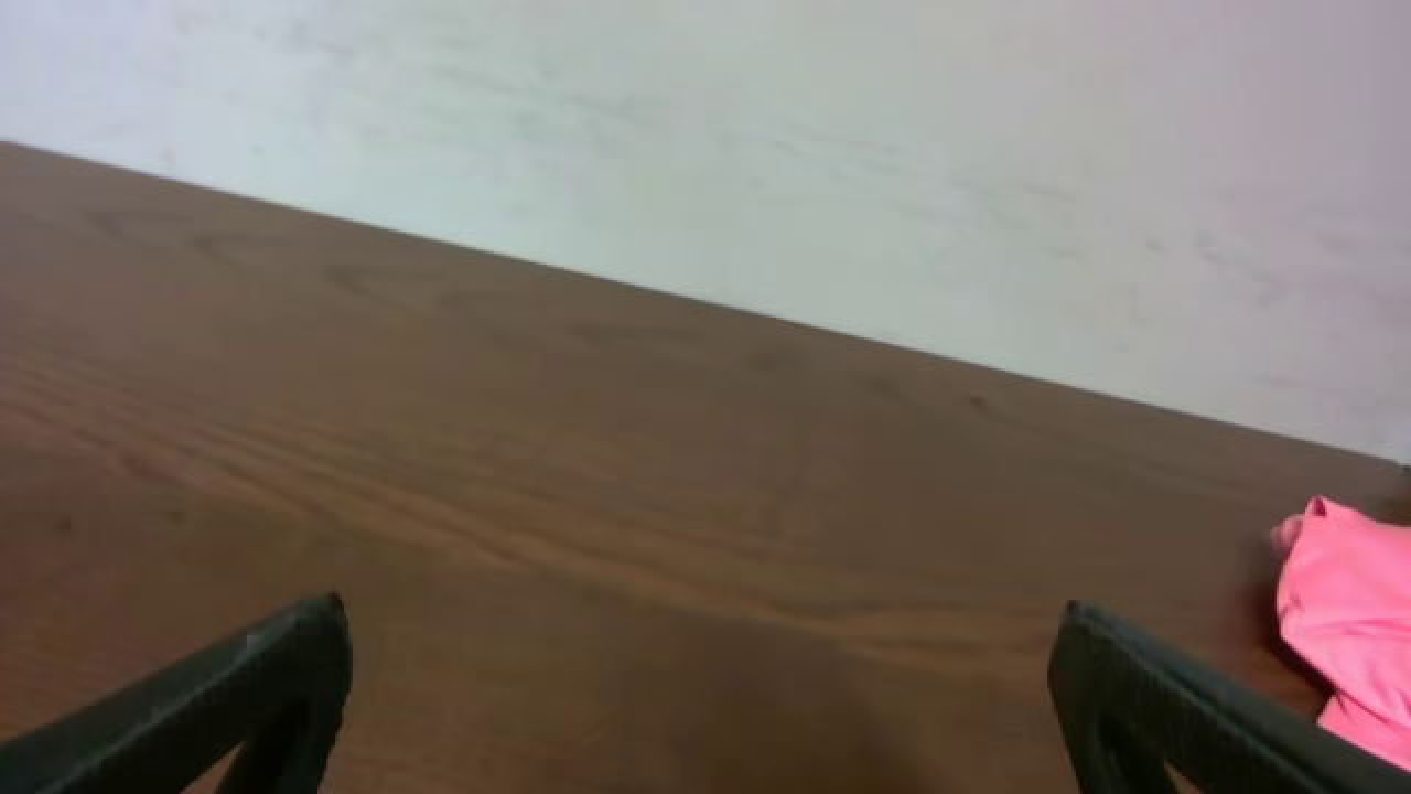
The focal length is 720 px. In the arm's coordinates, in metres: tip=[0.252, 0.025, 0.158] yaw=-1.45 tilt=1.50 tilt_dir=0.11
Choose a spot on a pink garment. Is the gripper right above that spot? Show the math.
Pink garment: pixel (1345, 614)
Spot straight below the gripper: below the image
Gap right in the image ≈ 0.347 m
Gap up in the image ≈ 0.195 m
Image right, in the arm's axes = (cos(yaw), sin(yaw)) = (cos(-1.45), sin(-1.45)) = (0.121, -0.993)
Image up, in the arm's axes = (-sin(yaw), cos(yaw)) = (0.993, 0.121)
Move = gap right · image right + gap up · image up = 0.347 · (0.121, -0.993) + 0.195 · (0.993, 0.121) = (0.236, -0.321) m
New position = tip + move = (0.252, 0.025) + (0.236, -0.321) = (0.488, -0.296) m
Distance to move = √(0.236² + (-0.321)²) = 0.398 m
Lined up (within 0.02 m)? 0.398 ≥ 0.02, so no
